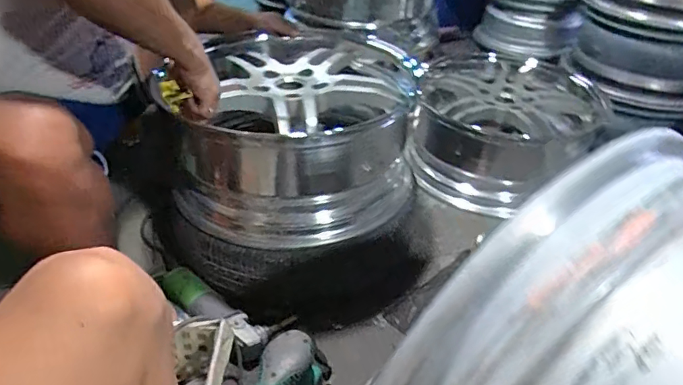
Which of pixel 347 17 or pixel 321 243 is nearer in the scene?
pixel 321 243

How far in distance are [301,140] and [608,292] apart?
53.7 centimetres

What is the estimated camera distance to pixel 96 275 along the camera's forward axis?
36.9cm

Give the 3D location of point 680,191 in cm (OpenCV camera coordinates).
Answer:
(24.8, -0.1, 36.8)

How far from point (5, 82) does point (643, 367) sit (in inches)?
34.75

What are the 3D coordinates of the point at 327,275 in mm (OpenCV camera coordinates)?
(-25, 153, 927)

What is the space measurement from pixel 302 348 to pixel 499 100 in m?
0.868

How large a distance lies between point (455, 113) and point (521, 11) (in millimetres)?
726

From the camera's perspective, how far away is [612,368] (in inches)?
12.07

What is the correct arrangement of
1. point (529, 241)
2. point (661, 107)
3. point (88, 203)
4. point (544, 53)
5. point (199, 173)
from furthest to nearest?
point (544, 53), point (661, 107), point (199, 173), point (88, 203), point (529, 241)

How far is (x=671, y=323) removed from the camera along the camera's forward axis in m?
0.306

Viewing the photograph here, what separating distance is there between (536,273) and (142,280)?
0.294 meters

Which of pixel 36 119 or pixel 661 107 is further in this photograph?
pixel 661 107

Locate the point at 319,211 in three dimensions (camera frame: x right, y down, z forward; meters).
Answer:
(-0.038, 0.033, 0.871)

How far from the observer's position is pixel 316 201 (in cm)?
86.3

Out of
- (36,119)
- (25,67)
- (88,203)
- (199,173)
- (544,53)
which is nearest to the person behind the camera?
(36,119)

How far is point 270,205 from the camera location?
858 mm

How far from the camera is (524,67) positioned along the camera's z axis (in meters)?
1.460

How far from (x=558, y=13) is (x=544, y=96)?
1.725 ft

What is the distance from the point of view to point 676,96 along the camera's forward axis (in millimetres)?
1343

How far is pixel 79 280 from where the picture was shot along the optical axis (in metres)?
0.363

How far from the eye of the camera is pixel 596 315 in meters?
0.328

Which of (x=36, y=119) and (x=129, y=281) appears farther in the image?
(x=36, y=119)
